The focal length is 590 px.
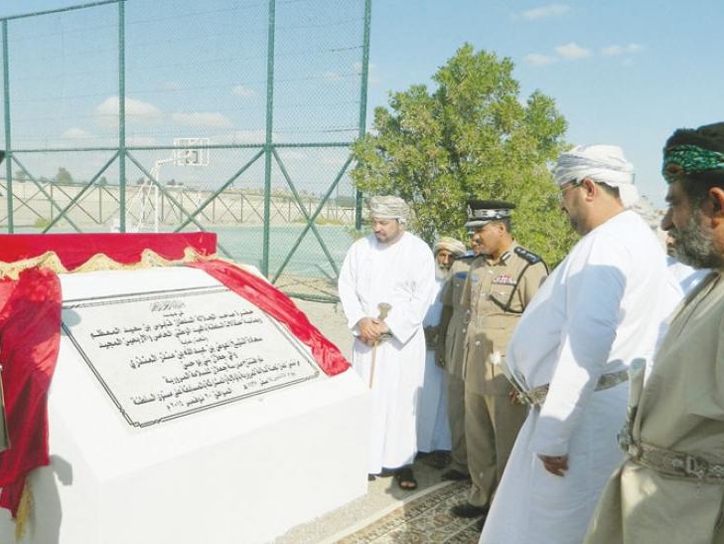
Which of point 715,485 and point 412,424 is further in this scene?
point 412,424

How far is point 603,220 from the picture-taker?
2.32 m

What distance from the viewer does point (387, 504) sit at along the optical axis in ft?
11.9

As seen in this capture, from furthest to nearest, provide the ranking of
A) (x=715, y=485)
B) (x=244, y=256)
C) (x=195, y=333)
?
(x=244, y=256) > (x=195, y=333) > (x=715, y=485)

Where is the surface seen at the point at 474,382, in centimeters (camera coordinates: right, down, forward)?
(66, 65, 348)

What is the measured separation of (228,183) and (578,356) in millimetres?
8034

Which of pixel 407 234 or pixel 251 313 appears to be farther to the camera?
pixel 407 234

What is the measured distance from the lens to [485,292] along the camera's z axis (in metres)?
3.59

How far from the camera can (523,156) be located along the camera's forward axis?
6641 millimetres

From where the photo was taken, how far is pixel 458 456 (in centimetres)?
415

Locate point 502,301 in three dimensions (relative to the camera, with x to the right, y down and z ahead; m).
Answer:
(0.83, 0.18, 3.53)

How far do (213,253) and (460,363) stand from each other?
6.37 feet

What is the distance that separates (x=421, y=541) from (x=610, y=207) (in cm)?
203

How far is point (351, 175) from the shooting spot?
7800mm

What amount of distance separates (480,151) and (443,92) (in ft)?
2.93

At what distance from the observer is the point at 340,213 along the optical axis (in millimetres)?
8411

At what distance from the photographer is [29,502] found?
2.58 meters

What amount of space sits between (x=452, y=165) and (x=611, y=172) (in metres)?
4.91

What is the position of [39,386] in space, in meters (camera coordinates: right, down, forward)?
(-1.39, 0.49, 2.53)

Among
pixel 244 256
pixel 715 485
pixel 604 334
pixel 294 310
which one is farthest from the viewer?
pixel 244 256

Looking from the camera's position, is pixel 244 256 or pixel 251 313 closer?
pixel 251 313

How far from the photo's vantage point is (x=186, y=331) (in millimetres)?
3220

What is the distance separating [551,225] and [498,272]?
3.57 m
